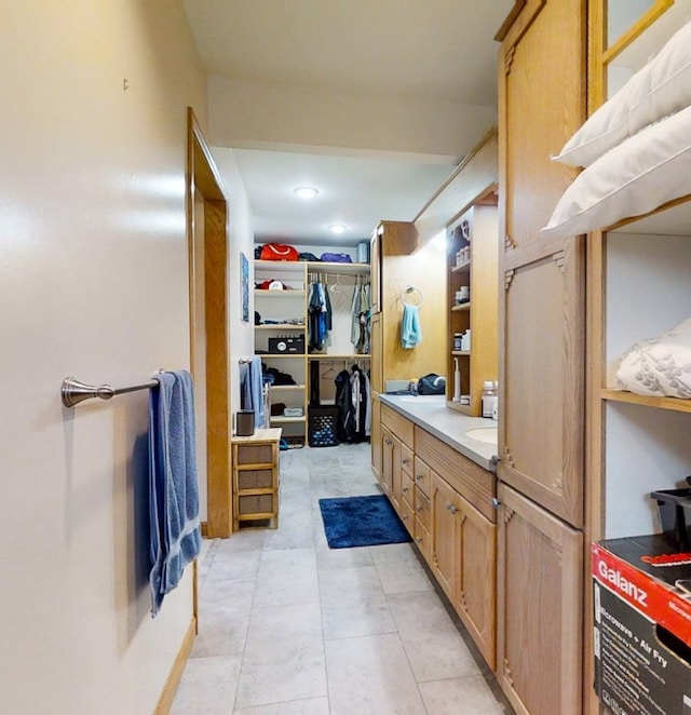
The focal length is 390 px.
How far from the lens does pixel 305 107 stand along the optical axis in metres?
2.14

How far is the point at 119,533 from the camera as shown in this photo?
1.04 m

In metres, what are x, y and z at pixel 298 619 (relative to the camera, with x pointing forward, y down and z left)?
(1.85, 1.23, 0.22)

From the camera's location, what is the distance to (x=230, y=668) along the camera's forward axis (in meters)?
1.56

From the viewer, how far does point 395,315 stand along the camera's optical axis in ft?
11.4

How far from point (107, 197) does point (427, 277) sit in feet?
9.72

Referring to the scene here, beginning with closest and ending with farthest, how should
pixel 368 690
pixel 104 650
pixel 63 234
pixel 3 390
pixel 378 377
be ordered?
1. pixel 3 390
2. pixel 63 234
3. pixel 104 650
4. pixel 368 690
5. pixel 378 377

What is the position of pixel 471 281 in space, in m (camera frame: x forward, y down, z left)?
(2.41, -0.47, -0.78)

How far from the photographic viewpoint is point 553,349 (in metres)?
1.07

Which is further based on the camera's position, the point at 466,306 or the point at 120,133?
the point at 466,306

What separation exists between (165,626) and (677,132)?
191 centimetres

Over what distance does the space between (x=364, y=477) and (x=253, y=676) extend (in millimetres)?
2383

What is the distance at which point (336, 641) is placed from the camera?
170 cm

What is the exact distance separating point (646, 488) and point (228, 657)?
5.47 ft

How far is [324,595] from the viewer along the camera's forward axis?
2.02 metres

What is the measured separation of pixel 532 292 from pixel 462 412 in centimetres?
143

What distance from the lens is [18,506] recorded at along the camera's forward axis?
643 millimetres

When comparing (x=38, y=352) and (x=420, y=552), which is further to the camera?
(x=420, y=552)

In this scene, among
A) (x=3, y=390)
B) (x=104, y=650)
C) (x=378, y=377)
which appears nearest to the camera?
(x=3, y=390)

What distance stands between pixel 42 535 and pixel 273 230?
4.51 meters

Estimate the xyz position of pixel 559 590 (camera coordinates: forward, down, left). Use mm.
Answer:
(1035, 615, -567)

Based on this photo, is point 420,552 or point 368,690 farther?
point 420,552

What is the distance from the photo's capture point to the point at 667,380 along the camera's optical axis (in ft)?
2.46
